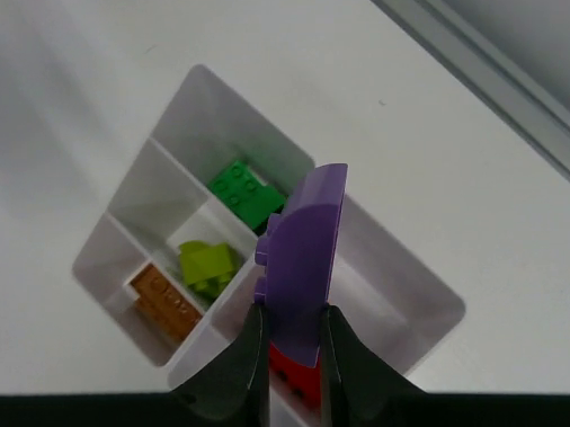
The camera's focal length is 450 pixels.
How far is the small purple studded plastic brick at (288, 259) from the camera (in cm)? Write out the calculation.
True size ≈ 2.4 cm
Opposite edges: (255, 254), (331, 266)
Apparent size = √((331 − 255)² + (266 − 254)²) = 77 px
Distance = focal length × true size / apparent size = 450 × 2.4 / 77 = 14.0 cm
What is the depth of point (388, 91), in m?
0.37
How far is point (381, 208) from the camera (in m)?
0.35
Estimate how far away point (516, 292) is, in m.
0.33
